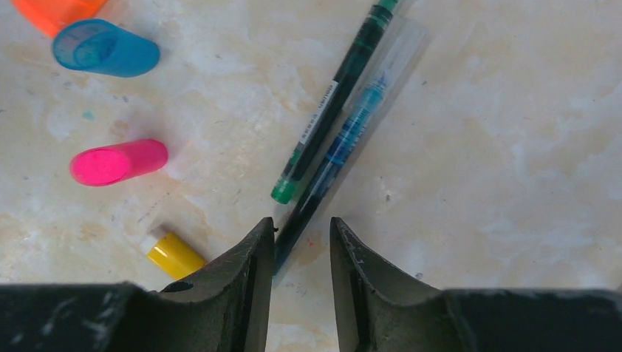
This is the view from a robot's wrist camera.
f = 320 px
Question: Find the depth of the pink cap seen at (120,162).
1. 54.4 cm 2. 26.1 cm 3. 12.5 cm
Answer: 3

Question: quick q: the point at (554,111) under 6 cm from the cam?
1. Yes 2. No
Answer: 2

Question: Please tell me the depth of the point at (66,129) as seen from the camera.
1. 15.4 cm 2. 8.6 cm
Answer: 1

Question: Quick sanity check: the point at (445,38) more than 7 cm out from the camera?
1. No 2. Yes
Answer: 2

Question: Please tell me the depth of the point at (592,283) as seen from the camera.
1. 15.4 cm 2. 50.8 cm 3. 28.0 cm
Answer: 1

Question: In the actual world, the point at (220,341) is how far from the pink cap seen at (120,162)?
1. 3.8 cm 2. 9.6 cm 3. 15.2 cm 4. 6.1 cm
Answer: 2

